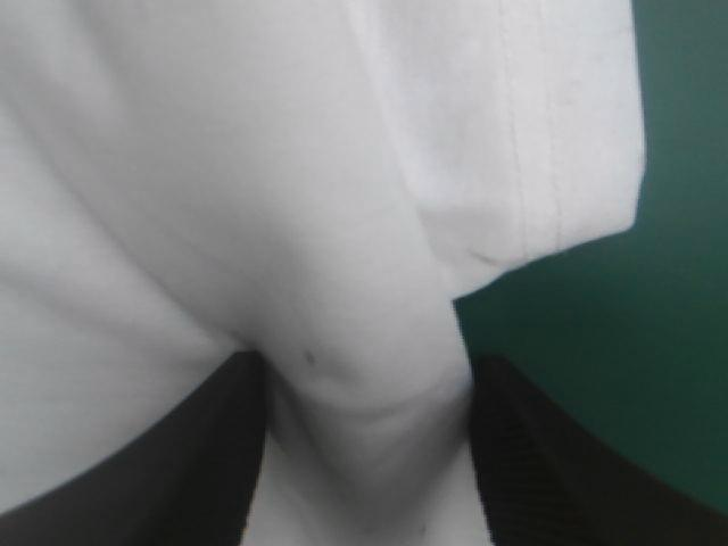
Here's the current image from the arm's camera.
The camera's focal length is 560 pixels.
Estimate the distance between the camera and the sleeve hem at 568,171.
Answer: 10.3 centimetres
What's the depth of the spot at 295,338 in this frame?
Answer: 10.4 centimetres
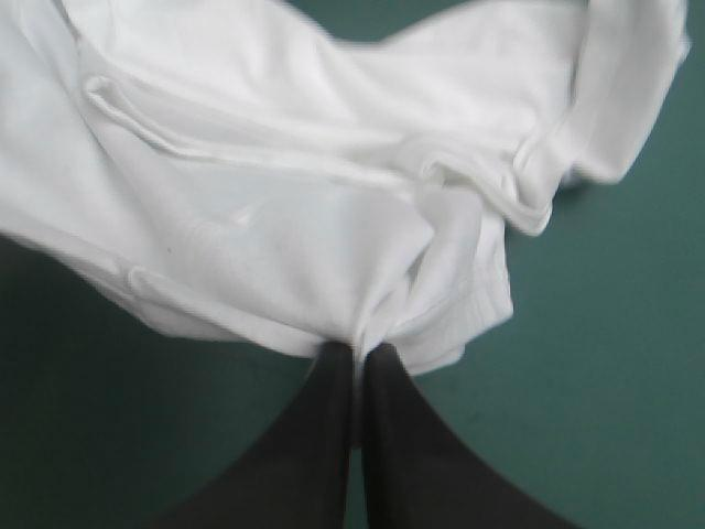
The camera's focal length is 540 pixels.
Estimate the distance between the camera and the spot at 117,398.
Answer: 33.4 centimetres
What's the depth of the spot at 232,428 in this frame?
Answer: 33.4 centimetres
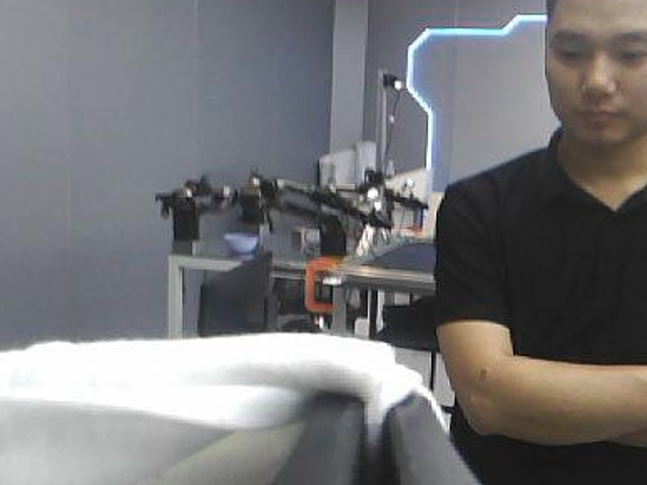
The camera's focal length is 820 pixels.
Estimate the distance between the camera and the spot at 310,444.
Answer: 10.1 centimetres
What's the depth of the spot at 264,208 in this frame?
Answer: 381.5 centimetres
